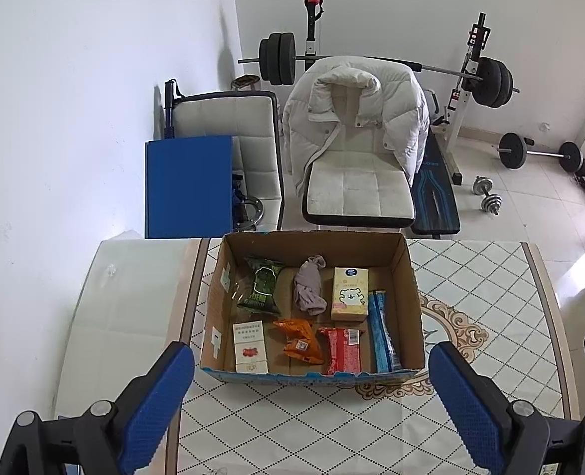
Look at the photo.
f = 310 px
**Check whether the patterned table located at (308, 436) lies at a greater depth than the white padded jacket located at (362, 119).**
No

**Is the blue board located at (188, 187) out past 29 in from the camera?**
Yes

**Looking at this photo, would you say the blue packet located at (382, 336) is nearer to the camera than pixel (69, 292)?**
Yes

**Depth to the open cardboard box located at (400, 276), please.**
54.7 cm

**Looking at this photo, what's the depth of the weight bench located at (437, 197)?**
154.7 cm

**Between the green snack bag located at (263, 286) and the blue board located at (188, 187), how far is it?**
57.8 cm

